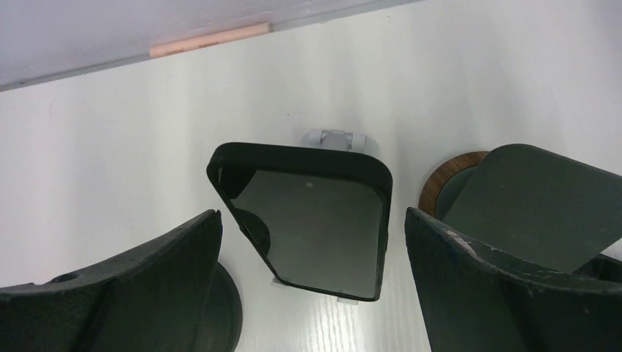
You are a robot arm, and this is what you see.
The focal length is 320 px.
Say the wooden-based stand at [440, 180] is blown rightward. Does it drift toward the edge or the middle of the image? the edge
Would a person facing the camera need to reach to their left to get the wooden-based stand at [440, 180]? yes
